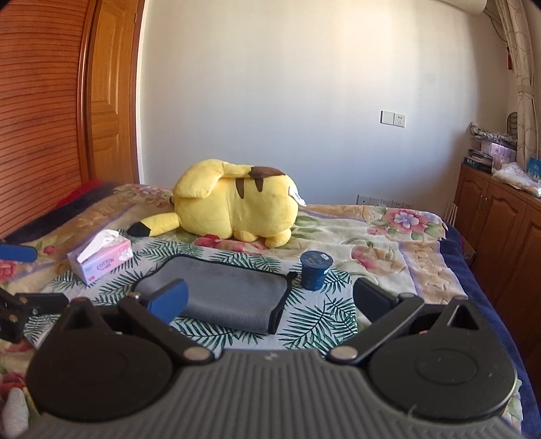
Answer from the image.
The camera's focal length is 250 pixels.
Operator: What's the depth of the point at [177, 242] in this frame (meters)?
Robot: I'd say 0.654 m.
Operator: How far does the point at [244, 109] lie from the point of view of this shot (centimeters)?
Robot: It's roughly 156.6 cm from the lens.
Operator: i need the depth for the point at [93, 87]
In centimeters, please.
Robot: It's roughly 115.9 cm from the lens.
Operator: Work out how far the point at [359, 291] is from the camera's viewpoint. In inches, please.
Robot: Close to 4.7 in.
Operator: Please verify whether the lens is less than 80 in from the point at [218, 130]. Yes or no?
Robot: yes
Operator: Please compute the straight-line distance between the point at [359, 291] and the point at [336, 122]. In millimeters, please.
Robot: Close to 1562 mm.
